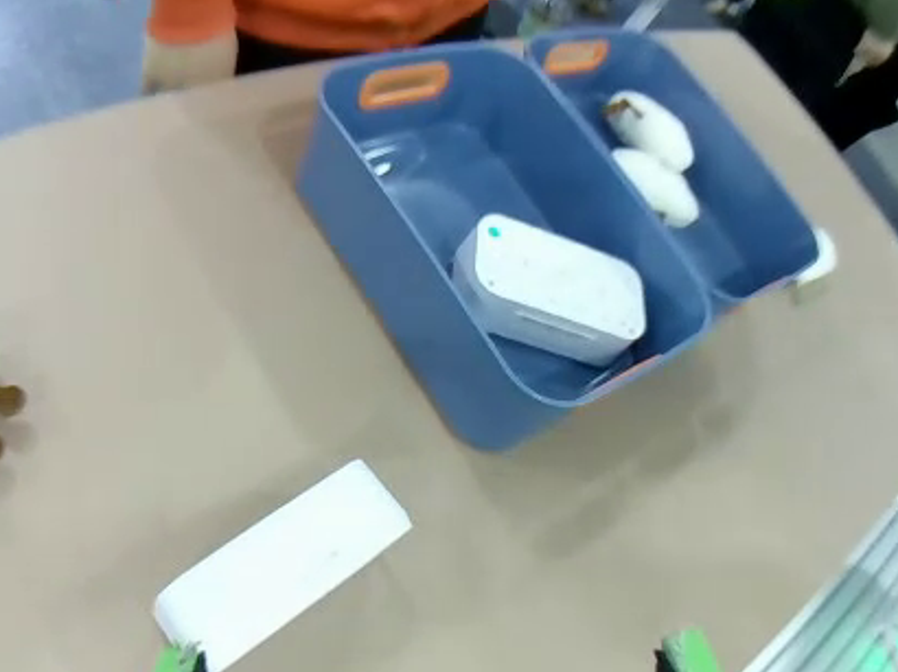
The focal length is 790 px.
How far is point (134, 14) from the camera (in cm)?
174.5
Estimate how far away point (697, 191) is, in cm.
72.3
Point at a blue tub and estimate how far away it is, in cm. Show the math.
Position in the image: (443, 136)
Edge pixels: (381, 56), (602, 396)
Apparent span = sqrt((602 - 381)**2 + (396 - 56)**2) = 406 px
Actual span ~ 29.8 cm
Distance from the camera = focal length * actual span / apparent span = 790 * 29.8 / 406 = 58.0 cm
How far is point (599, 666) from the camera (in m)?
0.510
